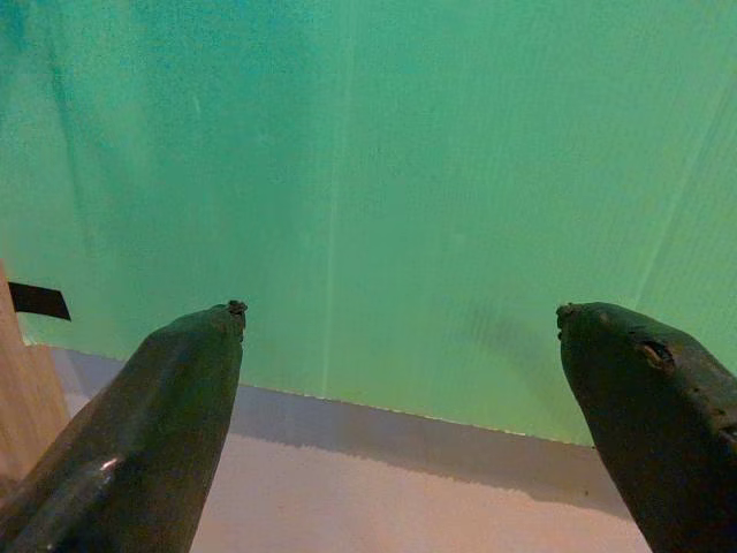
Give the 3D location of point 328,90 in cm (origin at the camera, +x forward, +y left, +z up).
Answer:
(17.5, 1.5, 6.8)

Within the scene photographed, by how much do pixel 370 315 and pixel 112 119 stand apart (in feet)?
0.450

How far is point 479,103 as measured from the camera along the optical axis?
168 mm

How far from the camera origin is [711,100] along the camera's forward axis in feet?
0.513

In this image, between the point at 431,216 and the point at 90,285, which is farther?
the point at 90,285

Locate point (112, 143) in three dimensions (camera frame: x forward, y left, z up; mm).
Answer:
(198, 110, 54)

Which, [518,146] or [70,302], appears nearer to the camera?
[518,146]

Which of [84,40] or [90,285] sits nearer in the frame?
[84,40]

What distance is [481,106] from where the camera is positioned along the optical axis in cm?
16.9

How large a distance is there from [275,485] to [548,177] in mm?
242

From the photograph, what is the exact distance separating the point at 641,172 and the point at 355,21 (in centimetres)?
11.7

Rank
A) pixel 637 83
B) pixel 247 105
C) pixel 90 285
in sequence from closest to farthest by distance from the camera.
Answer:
1. pixel 637 83
2. pixel 247 105
3. pixel 90 285

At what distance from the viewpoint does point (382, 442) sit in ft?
0.852

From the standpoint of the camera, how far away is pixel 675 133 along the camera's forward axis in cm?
16.2

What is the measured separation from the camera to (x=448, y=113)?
0.562 ft

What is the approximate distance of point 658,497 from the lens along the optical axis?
7.0 centimetres

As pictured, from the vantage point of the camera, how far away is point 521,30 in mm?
157

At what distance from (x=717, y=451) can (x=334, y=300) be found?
16.1cm

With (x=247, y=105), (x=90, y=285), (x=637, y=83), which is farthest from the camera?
(x=90, y=285)

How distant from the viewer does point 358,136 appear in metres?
0.180

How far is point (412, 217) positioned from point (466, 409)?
9.7 centimetres

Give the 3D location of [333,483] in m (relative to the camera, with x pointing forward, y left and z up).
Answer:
(0.282, 0.022, -0.129)

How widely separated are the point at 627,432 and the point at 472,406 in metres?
0.146
